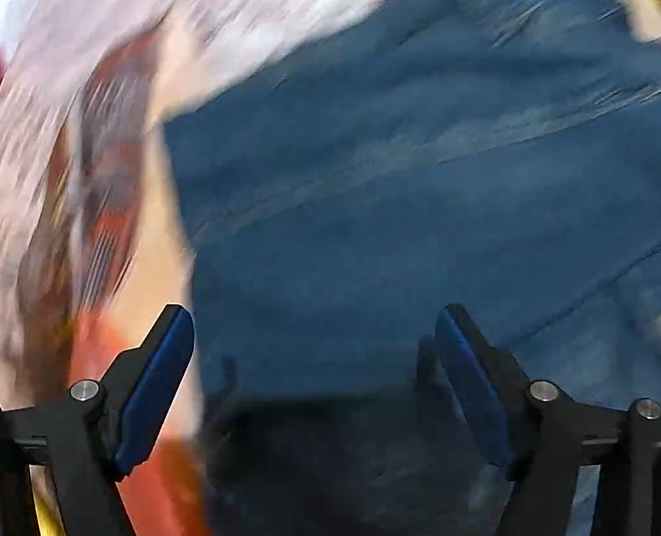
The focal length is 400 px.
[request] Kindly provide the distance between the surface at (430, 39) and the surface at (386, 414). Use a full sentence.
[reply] The surface at (430, 39) and the surface at (386, 414) sit about 8.3 in from each other.
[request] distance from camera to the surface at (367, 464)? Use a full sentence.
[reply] Measured from the camera, the surface at (367, 464) is 5.6 in away.
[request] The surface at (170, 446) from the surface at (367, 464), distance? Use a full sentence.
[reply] The surface at (170, 446) and the surface at (367, 464) sit about 3.6 in from each other.
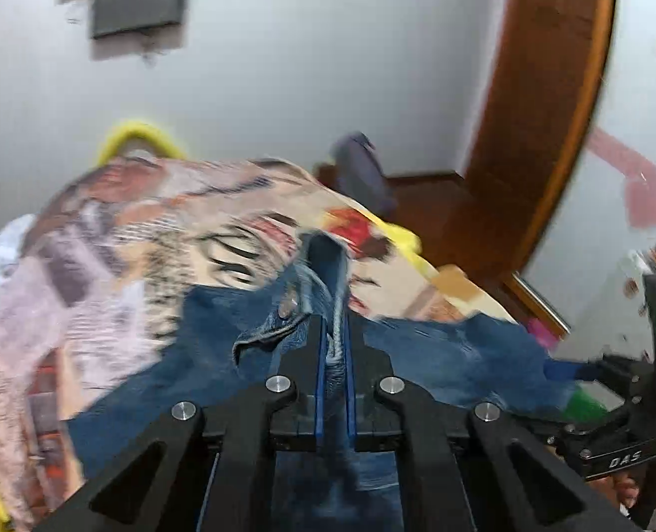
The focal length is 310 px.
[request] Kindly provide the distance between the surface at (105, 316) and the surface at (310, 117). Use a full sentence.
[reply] The surface at (105, 316) and the surface at (310, 117) sit about 54.4 in from each other.
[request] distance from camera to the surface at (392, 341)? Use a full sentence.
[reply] Measured from the camera, the surface at (392, 341) is 14.7 in away.
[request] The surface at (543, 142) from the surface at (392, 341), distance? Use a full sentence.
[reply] The surface at (543, 142) and the surface at (392, 341) sit about 70.6 in from each other.
